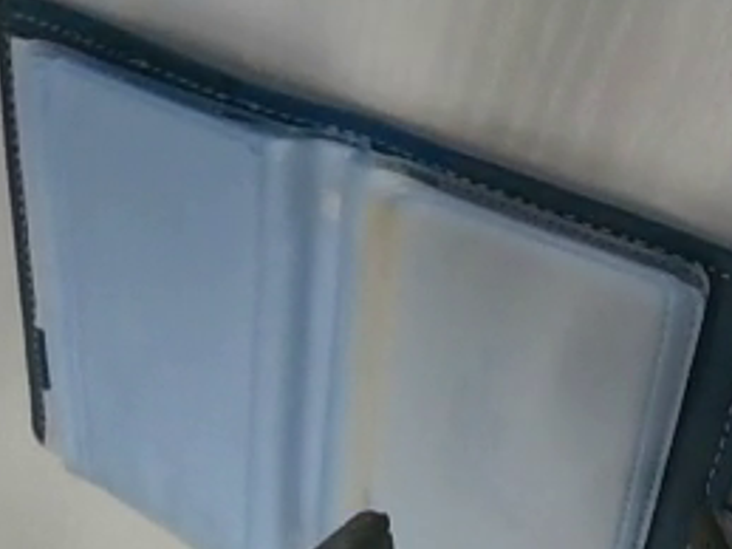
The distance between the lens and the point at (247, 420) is 22.0cm.
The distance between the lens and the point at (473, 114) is 17.6cm.
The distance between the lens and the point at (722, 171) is 15.3cm.
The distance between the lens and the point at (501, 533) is 19.1cm.
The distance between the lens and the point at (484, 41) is 17.1cm.
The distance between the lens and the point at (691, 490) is 16.7cm.
